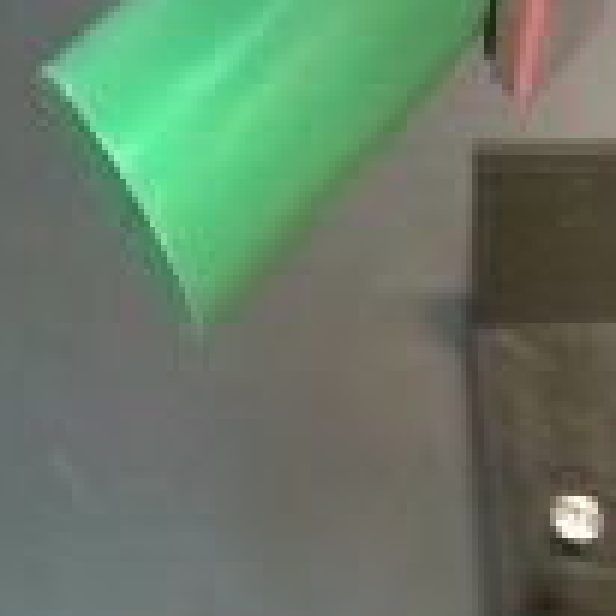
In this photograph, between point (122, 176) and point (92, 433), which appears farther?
point (92, 433)

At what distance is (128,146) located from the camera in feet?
0.371

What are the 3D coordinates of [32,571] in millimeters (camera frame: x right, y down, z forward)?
(-71, 51, 260)

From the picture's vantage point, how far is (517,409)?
0.264m

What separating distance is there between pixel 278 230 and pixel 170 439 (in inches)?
6.03

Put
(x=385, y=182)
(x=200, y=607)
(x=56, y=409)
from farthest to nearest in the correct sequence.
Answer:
(x=385, y=182) → (x=56, y=409) → (x=200, y=607)

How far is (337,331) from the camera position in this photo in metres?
0.282

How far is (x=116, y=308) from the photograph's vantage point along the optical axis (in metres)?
0.286

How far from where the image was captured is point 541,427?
10.30 inches

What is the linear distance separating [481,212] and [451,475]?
0.056m

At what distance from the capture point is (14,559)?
0.261m

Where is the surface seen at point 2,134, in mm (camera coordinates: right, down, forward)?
(-98, -43, 309)

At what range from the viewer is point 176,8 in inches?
4.73

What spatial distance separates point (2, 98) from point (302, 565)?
154 mm

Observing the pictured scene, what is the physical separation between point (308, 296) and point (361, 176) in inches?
1.44

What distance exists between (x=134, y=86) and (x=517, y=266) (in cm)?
17.3

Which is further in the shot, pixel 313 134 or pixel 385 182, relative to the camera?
pixel 385 182

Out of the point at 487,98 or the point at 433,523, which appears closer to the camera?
the point at 433,523

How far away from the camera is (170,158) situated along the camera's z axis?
11.5 centimetres

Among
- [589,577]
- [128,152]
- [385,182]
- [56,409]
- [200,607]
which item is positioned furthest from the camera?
[385,182]

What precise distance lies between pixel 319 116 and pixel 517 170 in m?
0.147

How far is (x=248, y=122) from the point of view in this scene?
11.9 centimetres

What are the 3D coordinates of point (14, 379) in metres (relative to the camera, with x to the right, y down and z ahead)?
(-0.083, 0.014, 0.279)
